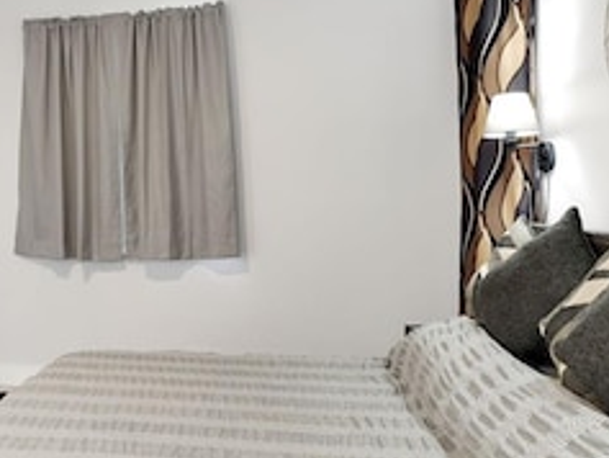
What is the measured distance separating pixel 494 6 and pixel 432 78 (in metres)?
0.86

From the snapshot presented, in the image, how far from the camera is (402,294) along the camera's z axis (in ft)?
13.7

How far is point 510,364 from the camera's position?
5.98 feet

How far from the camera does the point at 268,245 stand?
4125 mm

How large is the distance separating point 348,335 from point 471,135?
4.37ft

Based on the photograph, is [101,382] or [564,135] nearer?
[101,382]

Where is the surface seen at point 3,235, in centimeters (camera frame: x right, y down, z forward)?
(-193, 5, 404)

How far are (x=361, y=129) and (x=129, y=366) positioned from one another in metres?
2.29

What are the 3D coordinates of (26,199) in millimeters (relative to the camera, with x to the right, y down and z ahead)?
(-1726, -182, 3939)

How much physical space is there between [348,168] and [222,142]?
736mm

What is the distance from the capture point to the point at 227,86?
3.99m

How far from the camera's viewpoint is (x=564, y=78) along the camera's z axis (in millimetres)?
2727

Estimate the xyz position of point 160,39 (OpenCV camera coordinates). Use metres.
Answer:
(-0.87, -1.14, 3.95)

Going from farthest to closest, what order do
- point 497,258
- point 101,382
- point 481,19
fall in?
point 481,19, point 497,258, point 101,382

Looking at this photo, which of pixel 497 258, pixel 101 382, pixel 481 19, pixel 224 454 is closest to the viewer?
pixel 224 454

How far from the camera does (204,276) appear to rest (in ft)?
13.5

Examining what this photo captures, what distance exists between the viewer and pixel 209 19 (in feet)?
12.9

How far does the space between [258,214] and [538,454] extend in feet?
9.36

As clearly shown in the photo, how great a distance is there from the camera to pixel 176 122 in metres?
3.98

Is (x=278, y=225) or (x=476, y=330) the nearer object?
(x=476, y=330)

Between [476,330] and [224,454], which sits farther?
[476,330]

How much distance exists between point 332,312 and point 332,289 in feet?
0.44

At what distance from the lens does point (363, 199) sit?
13.5 ft
